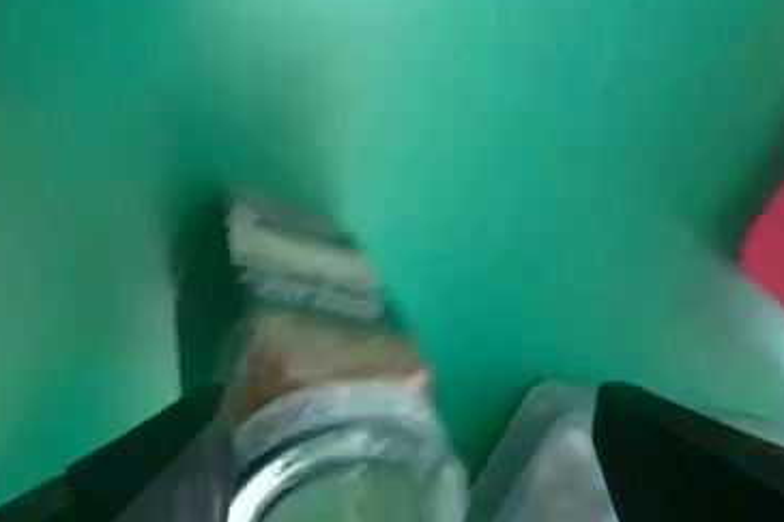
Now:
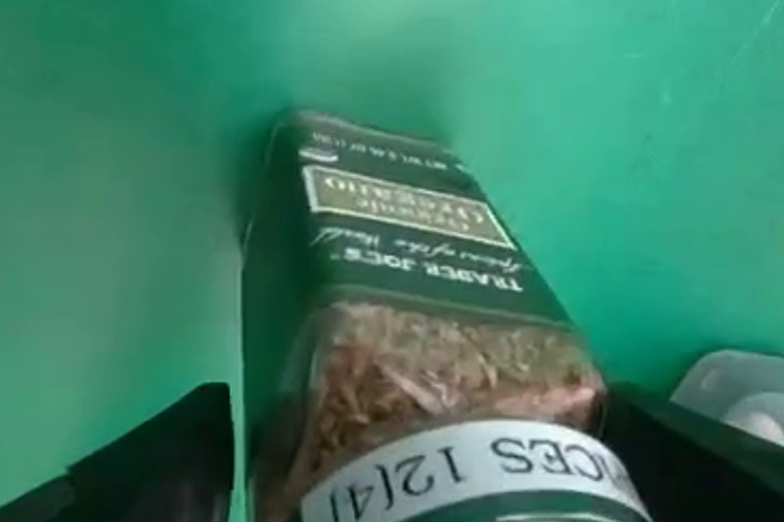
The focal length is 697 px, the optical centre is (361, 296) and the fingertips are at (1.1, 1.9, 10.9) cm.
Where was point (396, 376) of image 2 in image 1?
[292, 364]
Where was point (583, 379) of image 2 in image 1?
[418, 370]
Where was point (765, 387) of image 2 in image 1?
[575, 408]
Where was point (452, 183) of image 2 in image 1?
[333, 247]
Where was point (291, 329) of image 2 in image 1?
[220, 339]
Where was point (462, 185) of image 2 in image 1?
[341, 249]
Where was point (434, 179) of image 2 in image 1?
[321, 244]
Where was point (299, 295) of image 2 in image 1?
[227, 314]
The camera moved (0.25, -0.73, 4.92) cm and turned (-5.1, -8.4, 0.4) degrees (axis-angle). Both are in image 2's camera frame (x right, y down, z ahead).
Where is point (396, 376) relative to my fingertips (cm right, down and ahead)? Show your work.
Same point in image 1: (292, 364)
Lens distortion: small
Corrected for the turn = (292, 364) rotated by (5.1, 8.4, -0.4) degrees = (395, 302)
Disparity in y = 302 − 376 = -74 px
Pixels from centre = 302 − 296 = 6 px
Depth = (focal length × move down − pixels from centre × move ahead) / disparity = (697 × (-0.73) − 6 × 4.92) / (-74) = (-508.81 − 29.52) / (-74) = -538.33 / (-74) = 7.3 cm
Right of the camera = (x − centre x) × depth / focal length = (396 − 361) × 7.3 / 697 = 0.4 cm
Down from the camera = (y − centre y) × depth / focal length = (376 − 296) × 7.3 / 697 = 0.8 cm
From the fingertips = (right, down, depth) − fingertips = (0.4, 0.8, 7.3) − (1.1, 1.9, 10.9) = (-0.7, -1.1, -3.6) cm
Would the fingertips close on that exact spot? no
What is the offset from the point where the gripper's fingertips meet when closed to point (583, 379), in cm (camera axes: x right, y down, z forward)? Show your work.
Same point in image 1: (418, 370)
Lens distortion: small
Corrected for the turn = (418, 370) rotated by (5.1, 8.4, -0.4) degrees = (523, 308)
Disparity in y = 308 − 379 = -71 px
Pixels from centre = 308 − 296 = 12 px
Depth = (focal length × move down − pixels from centre × move ahead) / disparity = (697 × (-0.73) − 12 × 4.92) / (-71) = (-508.81 − 59.04) / (-71) = -567.85 / (-71) = 8.0 cm
Right of the camera = (x − centre x) × depth / focal length = (583 − 361) × 8.0 / 697 = 2.5 cm
Down from the camera = (y − centre y) × depth / focal length = (379 − 296) × 8.0 / 697 = 1.0 cm
From the fingertips = (right, down, depth) − fingertips = (2.5, 1.0, 8.0) − (1.1, 1.9, 10.9) = (1.4, -0.9, -2.9) cm
Would the fingertips close on that exact spot? no
